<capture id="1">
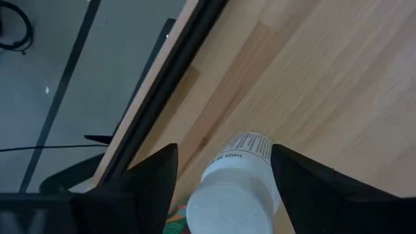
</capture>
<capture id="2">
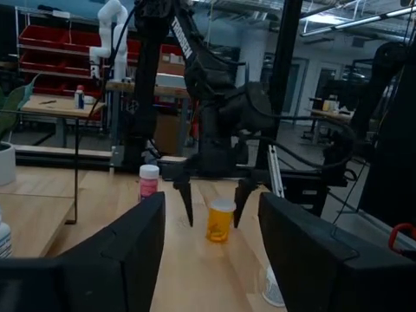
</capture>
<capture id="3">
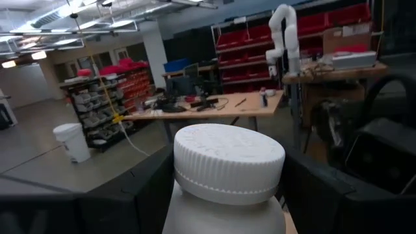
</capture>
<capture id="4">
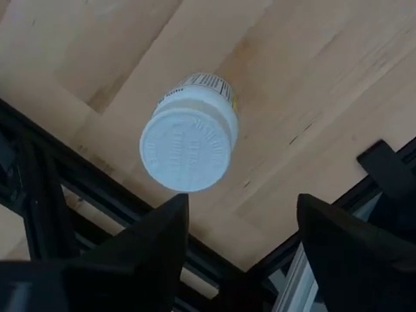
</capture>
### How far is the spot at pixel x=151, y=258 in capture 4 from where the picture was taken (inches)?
Somewhere near 2.5 inches.

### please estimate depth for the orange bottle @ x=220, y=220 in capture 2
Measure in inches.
Roughly 18.5 inches from the viewpoint.

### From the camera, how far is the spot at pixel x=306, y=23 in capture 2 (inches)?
Roughly 185.2 inches from the viewpoint.

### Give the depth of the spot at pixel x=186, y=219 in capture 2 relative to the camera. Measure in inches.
The depth is 21.4 inches.

